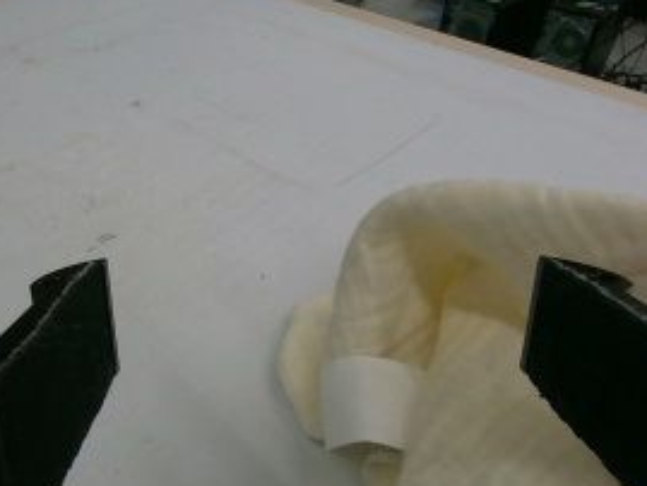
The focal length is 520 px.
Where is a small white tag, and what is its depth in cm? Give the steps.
Location: (366, 402)
Endpoints: (323, 404), (414, 404)
Size in the image = 414 - 323 = 91 px
Physical size ~ 2.8 cm
Distance from the camera = focal length * physical size / size in the image = 520 * 2.8 / 91 = 16.0 cm
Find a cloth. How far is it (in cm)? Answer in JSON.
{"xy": [499, 304], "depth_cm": 16.0}
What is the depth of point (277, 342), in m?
0.214
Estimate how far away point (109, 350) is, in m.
0.097
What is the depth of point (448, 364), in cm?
15.8
